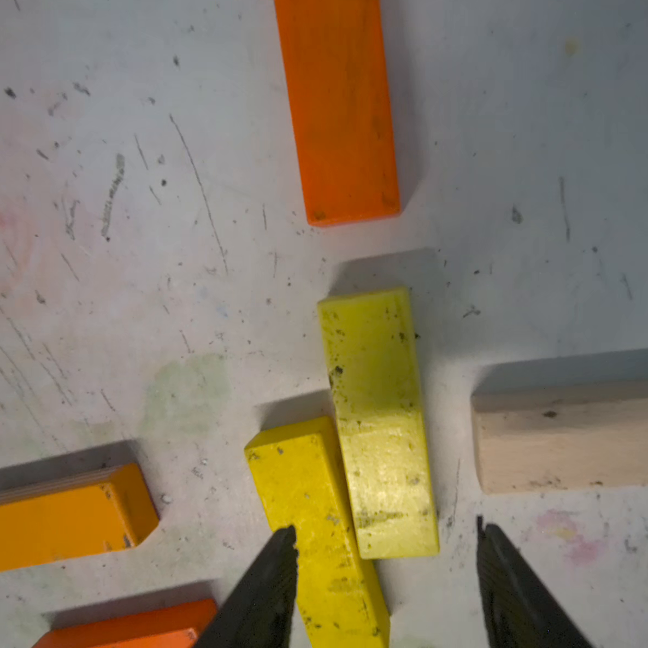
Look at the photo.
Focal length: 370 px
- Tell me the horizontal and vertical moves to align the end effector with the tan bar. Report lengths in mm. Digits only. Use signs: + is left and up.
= -77, 9
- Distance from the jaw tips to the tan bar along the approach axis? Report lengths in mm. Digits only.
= 29
